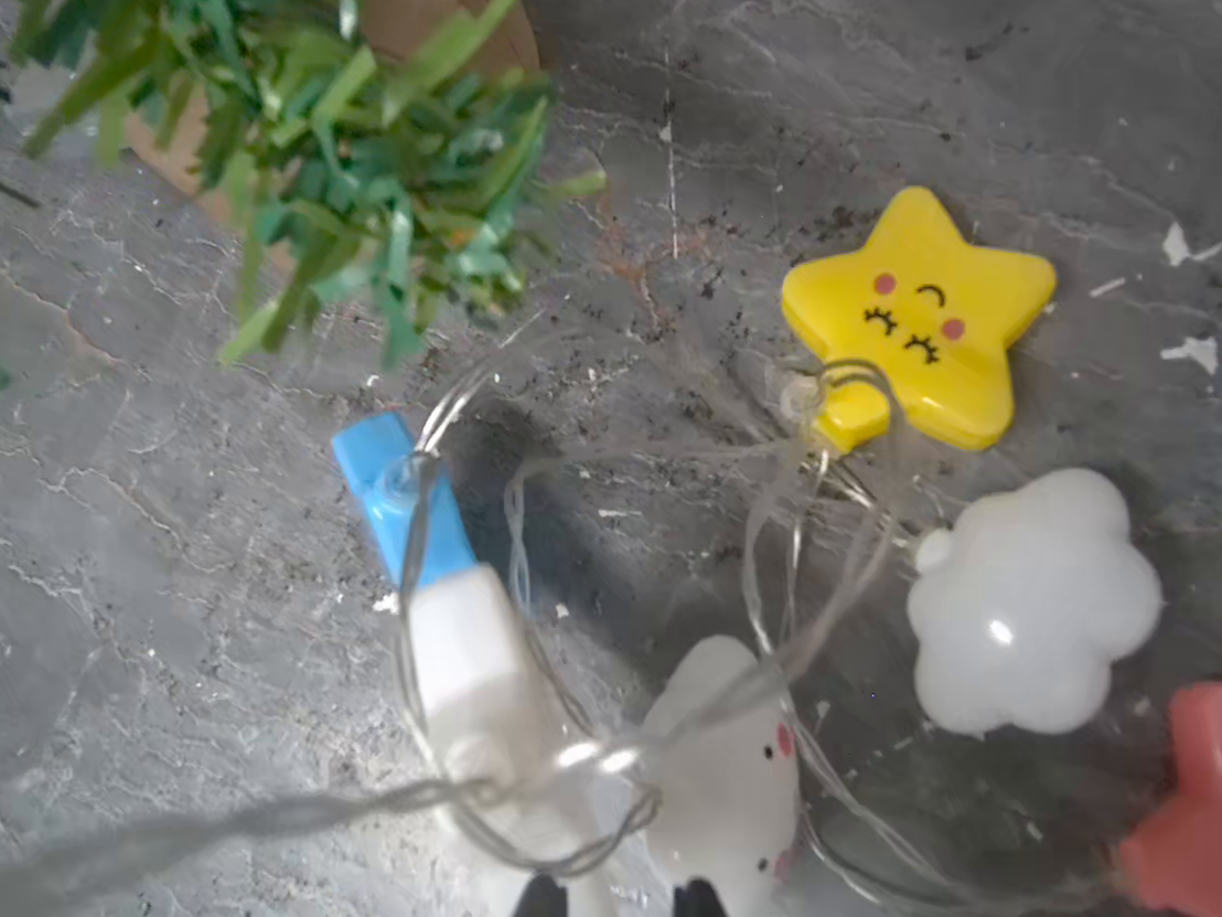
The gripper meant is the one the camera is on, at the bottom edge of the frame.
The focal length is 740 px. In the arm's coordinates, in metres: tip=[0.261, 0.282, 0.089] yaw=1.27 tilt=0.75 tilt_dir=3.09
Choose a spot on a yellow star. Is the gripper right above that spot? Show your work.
Yellow star: at (919, 305)
Where the gripper would land: (699, 827)
Error right in the image ≈ 0.052 m
Error up in the image ≈ 0.106 m
Image right, in the arm's axes = (cos(yaw), sin(yaw)) = (cos(1.27), sin(1.27)) = (0.296, 0.955)
Image up, in the arm's axes = (-sin(yaw), cos(yaw)) = (-0.955, 0.296)
Move = error right × image right + error up × image up = 0.052 × (0.296, 0.955) + 0.106 × (-0.955, 0.296) = (-0.086, 0.081) m
Goal = tip + move = (0.261, 0.282) + (-0.086, 0.081) = (0.175, 0.363) m
Length of the move = √((-0.086)² + 0.081²) = 0.118 m
Lined up (within 0.02 m)? 0.118 ≥ 0.02, so no
